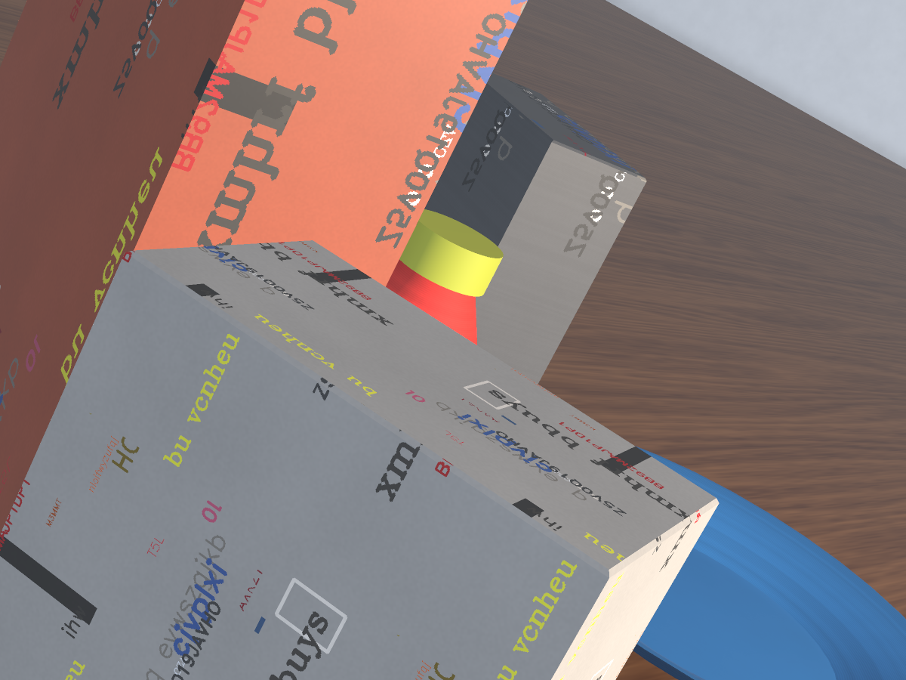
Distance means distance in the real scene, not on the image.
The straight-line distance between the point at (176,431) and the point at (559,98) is 183.0 cm.
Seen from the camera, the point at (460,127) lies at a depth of 36.9 cm.
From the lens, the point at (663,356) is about 108.1 cm away.
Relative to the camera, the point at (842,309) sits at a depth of 160.0 cm.
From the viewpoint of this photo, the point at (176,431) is 26.8 cm away.
